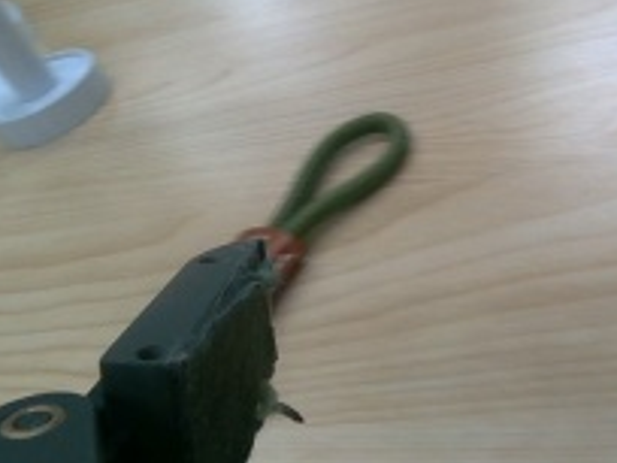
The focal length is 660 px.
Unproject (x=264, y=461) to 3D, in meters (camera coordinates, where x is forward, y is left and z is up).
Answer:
(0.168, 0.010, -0.058)

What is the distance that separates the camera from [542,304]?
16.8cm

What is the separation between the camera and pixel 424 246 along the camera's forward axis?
0.198 meters

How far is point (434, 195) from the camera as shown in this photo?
0.212m

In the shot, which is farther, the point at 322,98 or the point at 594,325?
the point at 322,98

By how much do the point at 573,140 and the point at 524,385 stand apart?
0.301 feet

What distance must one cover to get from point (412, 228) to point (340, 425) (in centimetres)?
6.8

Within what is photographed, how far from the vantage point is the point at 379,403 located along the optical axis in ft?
0.547

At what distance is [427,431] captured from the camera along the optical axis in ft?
0.512

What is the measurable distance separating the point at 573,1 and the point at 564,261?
14.2 centimetres

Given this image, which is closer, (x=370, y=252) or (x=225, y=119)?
(x=370, y=252)

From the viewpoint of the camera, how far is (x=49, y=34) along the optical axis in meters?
0.434

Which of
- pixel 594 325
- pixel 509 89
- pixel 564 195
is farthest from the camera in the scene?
pixel 509 89

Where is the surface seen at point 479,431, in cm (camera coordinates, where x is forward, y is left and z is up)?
(15.1, -4.1, -4.7)

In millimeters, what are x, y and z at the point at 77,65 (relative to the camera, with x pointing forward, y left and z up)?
(344, 110, 81)

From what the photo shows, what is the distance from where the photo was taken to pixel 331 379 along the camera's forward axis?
0.582 feet

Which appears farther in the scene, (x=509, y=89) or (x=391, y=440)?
(x=509, y=89)

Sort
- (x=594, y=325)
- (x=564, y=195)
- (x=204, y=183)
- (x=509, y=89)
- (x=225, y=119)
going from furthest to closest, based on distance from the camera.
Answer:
(x=225, y=119) > (x=204, y=183) > (x=509, y=89) > (x=564, y=195) > (x=594, y=325)

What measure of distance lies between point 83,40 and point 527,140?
29.1cm

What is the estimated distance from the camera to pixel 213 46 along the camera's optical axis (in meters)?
0.345

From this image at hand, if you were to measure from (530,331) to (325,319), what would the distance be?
0.196 feet

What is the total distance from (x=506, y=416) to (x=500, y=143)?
10.2cm

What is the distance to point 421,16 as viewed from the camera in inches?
11.63
